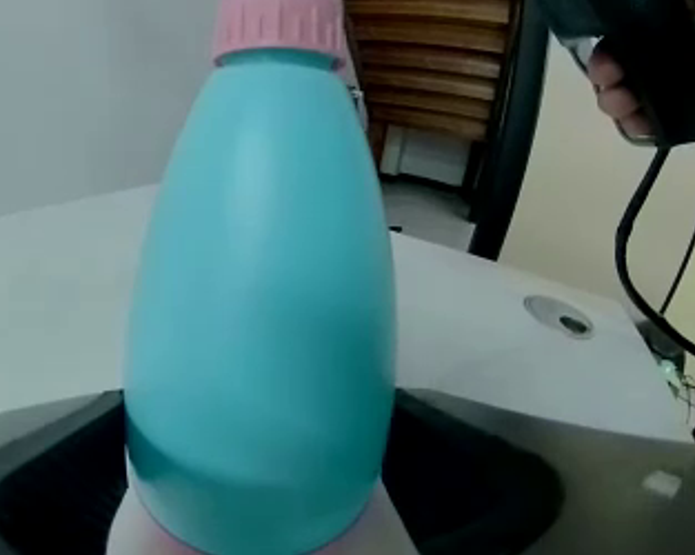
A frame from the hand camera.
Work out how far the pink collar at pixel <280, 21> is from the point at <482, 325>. 0.238 meters
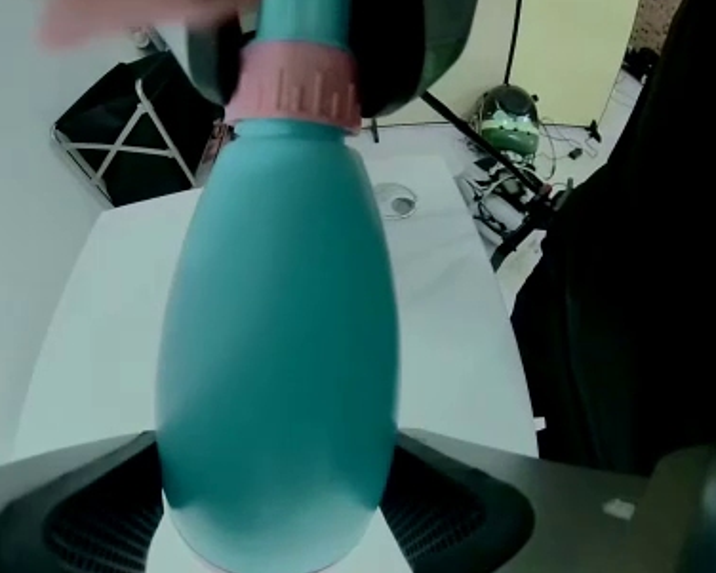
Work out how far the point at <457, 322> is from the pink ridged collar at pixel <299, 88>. 0.269 meters
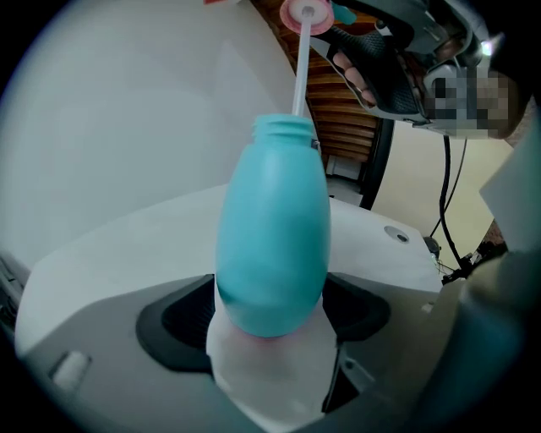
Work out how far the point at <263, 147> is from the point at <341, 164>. 4.494 meters
